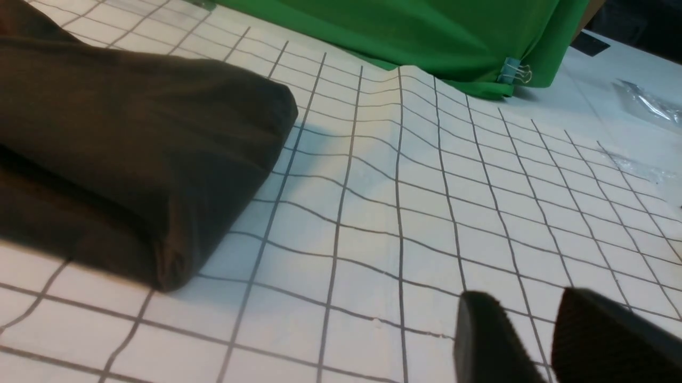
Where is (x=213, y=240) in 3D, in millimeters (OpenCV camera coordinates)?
(-81, 24, 286)

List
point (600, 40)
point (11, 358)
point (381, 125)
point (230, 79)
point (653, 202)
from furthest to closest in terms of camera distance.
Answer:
point (600, 40)
point (653, 202)
point (381, 125)
point (230, 79)
point (11, 358)

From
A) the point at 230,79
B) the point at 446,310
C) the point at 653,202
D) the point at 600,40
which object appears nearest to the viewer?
the point at 446,310

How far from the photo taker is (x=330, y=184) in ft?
1.269

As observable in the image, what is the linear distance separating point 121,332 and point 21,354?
4.2 centimetres

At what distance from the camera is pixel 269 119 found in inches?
14.50

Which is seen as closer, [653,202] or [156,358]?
[156,358]

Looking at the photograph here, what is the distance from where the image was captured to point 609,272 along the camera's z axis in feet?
1.331

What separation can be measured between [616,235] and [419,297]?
0.817 feet

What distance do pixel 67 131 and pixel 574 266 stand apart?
37.4 centimetres

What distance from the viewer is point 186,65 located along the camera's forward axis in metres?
0.376

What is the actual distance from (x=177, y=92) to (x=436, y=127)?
276mm

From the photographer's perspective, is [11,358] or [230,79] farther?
[230,79]

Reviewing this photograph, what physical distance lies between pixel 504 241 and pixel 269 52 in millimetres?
340

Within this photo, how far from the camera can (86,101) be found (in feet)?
0.981

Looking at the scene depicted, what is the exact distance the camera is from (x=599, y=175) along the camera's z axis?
0.554 metres

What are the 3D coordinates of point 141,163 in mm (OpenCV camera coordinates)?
(-114, -20, 265)

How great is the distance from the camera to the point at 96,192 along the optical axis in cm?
25.4

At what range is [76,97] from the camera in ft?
0.985

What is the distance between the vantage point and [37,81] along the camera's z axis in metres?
0.299

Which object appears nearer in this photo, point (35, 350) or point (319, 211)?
point (35, 350)

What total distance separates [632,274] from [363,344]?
27.1 cm

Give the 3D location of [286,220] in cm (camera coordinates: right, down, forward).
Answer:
(-4.5, 1.4, 33.8)
